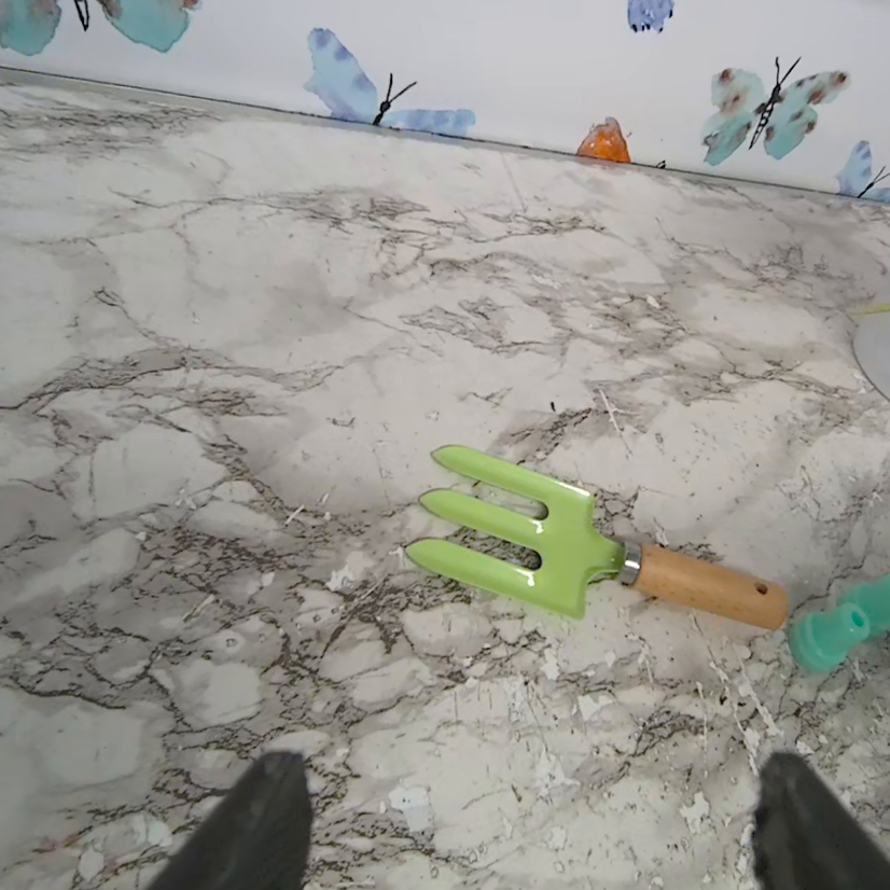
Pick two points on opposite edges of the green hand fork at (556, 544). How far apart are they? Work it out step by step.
Physical size: about 18.8 cm
Edge pixels: (422, 500), (784, 621)
Apparent size = sqrt((784 - 422)^2 + (621 - 500)^2) = 382 px
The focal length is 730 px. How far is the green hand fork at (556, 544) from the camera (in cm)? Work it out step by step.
Distance from the camera = focal length * physical size / apparent size = 730 * 18.8 / 382 = 35.9 cm
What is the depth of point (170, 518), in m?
0.30
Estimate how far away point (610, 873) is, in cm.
28.8
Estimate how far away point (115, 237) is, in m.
0.38
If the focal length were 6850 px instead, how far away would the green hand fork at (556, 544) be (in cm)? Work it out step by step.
Distance from the camera = focal length * physical size / apparent size = 6850 * 18.8 / 382 = 337.1 cm
